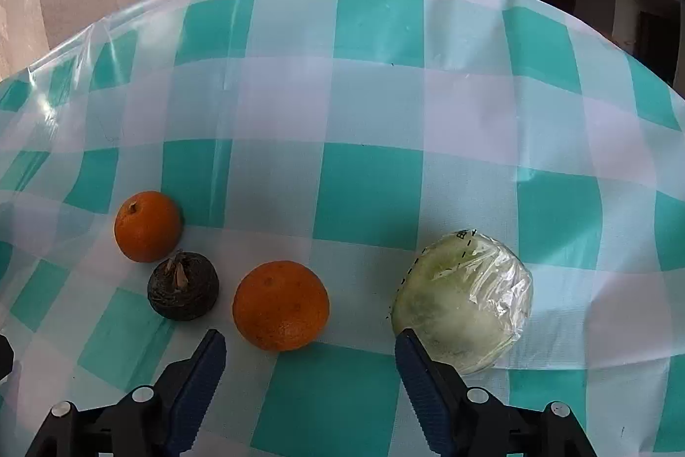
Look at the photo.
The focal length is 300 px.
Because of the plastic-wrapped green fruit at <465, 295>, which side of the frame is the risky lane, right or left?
Right.

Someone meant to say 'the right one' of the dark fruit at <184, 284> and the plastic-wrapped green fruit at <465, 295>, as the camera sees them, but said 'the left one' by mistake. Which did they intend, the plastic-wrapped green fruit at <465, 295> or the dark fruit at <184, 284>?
The plastic-wrapped green fruit.

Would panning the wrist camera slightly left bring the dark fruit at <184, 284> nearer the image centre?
Yes.

